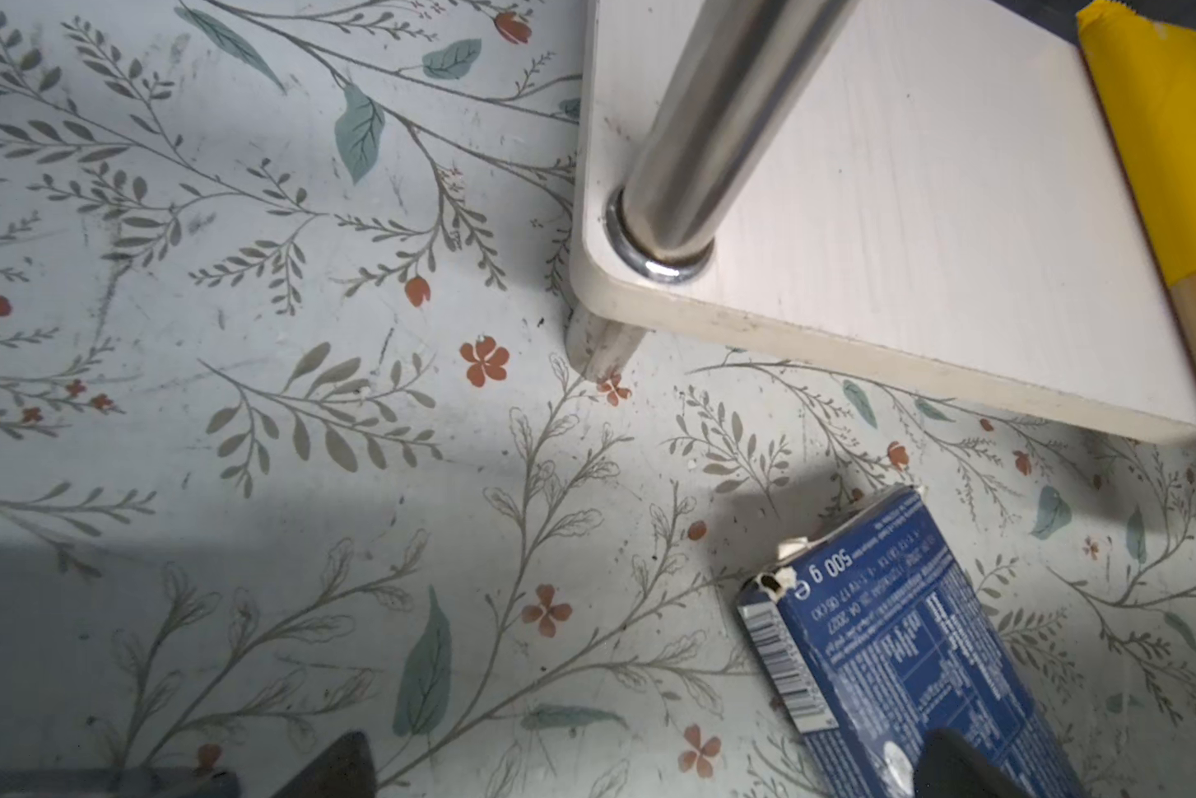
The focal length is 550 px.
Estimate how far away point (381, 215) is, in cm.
18.9
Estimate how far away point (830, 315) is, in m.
0.158
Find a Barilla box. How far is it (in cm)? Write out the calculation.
Position in the image: (883, 658)
Edge pixels: (824, 775), (1015, 674)
Size in the image = sqrt((1015 - 824)^2 + (775 - 674)^2) = 216 px
Real size ≈ 7.1 cm
Depth = focal length * real size / size in the image = 550 * 7.1 / 216 = 18.1 cm
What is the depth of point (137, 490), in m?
0.142
